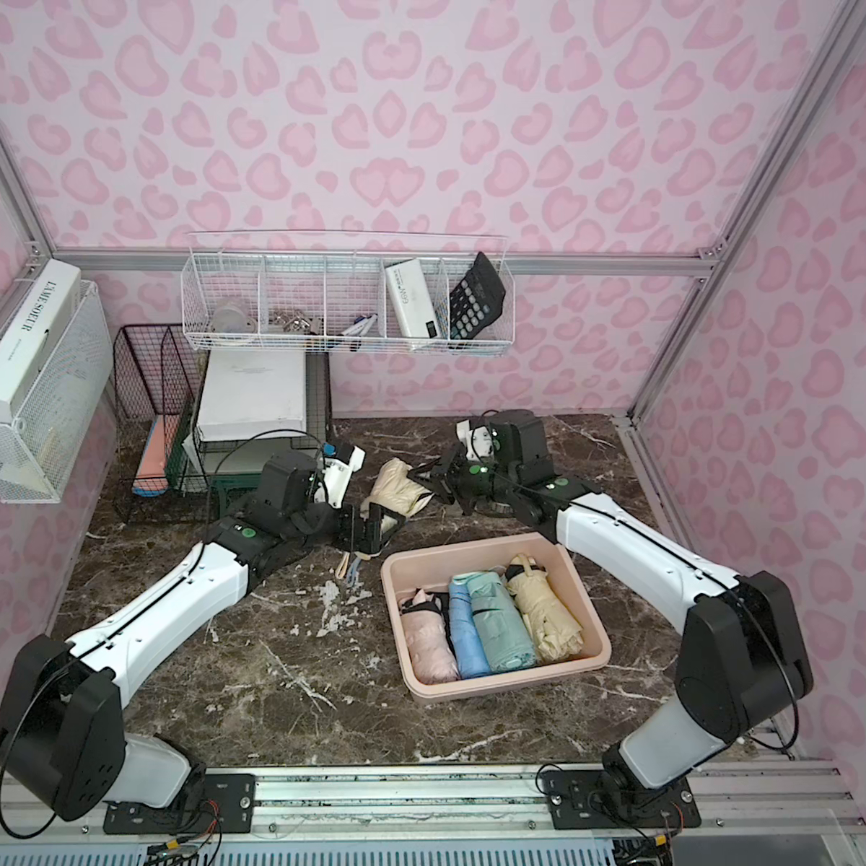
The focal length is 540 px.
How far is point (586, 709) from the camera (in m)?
0.830
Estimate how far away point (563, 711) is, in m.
0.829
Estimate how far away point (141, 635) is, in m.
0.473
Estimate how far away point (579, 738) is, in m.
0.805
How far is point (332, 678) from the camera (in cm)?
86.2
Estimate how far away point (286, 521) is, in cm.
63.4
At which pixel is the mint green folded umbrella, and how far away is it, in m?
(505, 642), 0.768 m
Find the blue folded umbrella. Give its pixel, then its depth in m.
(472, 662), 0.793 m
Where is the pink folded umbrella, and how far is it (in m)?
(433, 649), 0.816 m
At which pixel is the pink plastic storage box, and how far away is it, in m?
(481, 613), 0.823 m
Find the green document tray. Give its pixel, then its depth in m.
(246, 464), 0.633 m
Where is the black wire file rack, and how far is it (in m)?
(176, 455), 1.078 m
